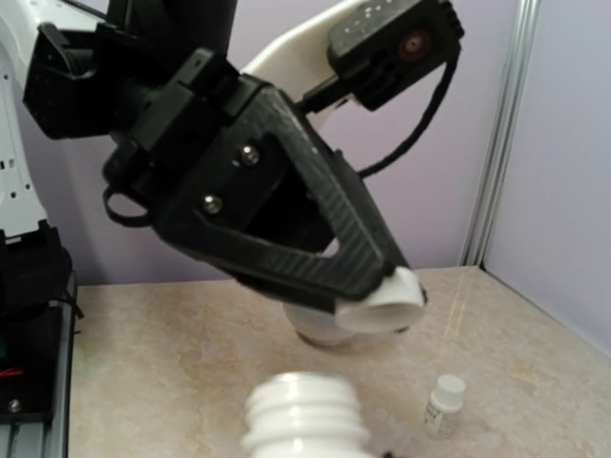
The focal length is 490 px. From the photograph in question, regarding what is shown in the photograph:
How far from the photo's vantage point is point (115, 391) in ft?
1.51

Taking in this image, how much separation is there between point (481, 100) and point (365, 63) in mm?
755

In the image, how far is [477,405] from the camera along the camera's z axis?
51.3 cm

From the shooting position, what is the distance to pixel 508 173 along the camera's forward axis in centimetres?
88.5

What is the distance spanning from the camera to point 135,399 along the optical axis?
456 mm

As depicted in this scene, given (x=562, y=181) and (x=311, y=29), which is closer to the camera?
(x=311, y=29)

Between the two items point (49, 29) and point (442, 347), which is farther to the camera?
point (442, 347)

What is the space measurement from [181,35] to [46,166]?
1.633 feet

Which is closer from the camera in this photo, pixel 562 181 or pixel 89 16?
pixel 89 16

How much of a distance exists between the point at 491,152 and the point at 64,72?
2.666ft

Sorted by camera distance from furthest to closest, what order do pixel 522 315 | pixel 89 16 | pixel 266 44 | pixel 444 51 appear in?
pixel 522 315, pixel 266 44, pixel 89 16, pixel 444 51

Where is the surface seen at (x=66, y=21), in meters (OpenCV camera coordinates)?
(-0.156, -0.138, 0.290)

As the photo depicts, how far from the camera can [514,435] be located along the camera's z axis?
0.47 metres

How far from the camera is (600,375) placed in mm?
587

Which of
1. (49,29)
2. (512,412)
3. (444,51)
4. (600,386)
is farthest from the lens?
(600,386)

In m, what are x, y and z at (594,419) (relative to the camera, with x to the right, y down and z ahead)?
(0.344, 0.223, 0.498)

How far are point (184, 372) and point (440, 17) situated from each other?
0.45m

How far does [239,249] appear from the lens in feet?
0.50

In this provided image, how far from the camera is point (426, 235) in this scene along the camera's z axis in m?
0.91

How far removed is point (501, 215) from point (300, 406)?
0.91m

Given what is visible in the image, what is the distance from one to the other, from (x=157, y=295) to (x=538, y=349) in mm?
543

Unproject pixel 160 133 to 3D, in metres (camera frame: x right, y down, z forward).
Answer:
(-0.048, -0.033, 0.161)

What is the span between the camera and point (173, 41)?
0.22 meters
